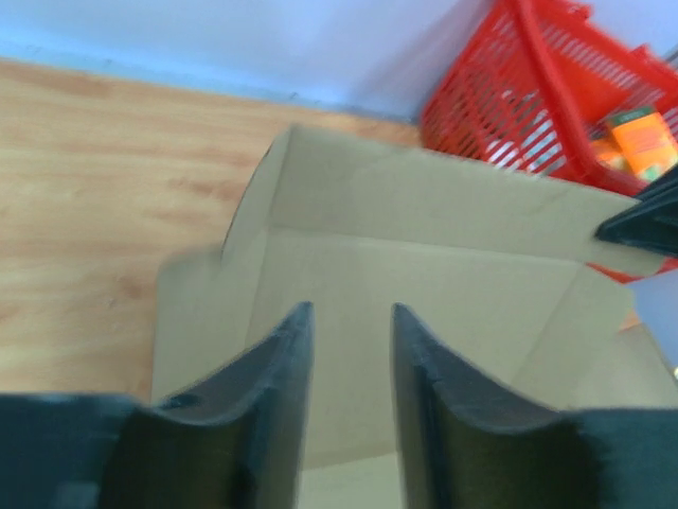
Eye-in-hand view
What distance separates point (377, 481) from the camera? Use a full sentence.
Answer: In this image, the depth of point (377, 481) is roughly 41.6 cm.
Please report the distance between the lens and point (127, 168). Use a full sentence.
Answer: In camera coordinates, point (127, 168) has a depth of 45.0 cm.
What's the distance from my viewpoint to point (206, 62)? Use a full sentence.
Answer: Point (206, 62) lies at roughly 55.2 cm from the camera.
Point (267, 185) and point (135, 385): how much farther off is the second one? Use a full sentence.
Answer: The front-to-back separation from point (267, 185) back to point (135, 385) is 13.9 cm.
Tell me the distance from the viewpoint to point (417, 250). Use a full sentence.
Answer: The camera depth at point (417, 250) is 28.0 cm.
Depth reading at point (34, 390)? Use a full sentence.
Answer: The range from the camera to point (34, 390) is 33.5 cm.
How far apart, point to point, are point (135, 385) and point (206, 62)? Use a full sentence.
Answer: A straight line from point (135, 385) to point (206, 62) would be 38.1 cm long.
